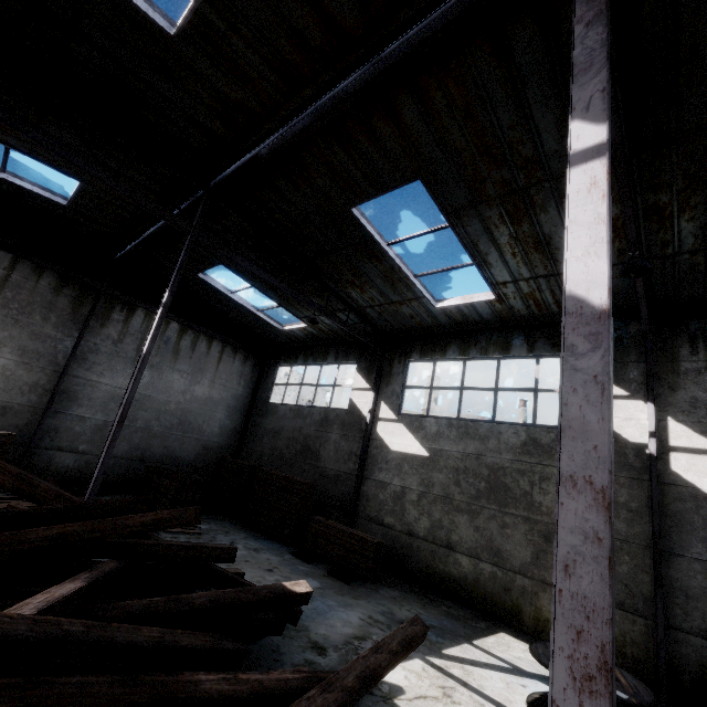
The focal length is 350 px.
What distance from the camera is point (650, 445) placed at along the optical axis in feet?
25.3

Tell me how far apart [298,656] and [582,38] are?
320 inches

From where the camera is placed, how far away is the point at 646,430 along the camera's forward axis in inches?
317

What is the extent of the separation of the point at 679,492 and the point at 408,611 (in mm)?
6340

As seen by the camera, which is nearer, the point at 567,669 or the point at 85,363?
the point at 567,669

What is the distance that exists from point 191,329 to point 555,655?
17179mm

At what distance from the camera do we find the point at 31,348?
1229 cm

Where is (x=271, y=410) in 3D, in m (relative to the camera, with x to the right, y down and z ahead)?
(-4.06, 2.80, 17.42)

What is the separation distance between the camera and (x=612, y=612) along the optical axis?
1673 millimetres

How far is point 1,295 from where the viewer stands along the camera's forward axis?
1180 cm

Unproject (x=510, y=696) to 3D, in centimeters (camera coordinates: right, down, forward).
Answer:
(246, 537, 553)

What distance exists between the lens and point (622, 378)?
8680 mm

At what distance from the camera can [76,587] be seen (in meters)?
3.48

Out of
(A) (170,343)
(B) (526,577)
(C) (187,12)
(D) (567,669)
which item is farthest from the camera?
(A) (170,343)

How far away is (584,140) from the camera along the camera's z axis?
8.61 feet

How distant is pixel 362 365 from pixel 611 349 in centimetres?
1247

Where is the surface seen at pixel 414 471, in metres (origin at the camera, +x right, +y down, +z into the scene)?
(1.97, 3.78, 11.37)

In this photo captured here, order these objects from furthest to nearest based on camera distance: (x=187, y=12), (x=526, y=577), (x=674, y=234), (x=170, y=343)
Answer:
(x=170, y=343) > (x=526, y=577) > (x=674, y=234) > (x=187, y=12)

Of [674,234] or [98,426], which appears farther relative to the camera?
[98,426]

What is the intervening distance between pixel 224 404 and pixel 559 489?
17.3 m

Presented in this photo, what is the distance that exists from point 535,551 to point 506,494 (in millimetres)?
1394

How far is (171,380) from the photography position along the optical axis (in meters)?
15.7

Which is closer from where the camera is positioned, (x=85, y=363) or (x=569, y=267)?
(x=569, y=267)
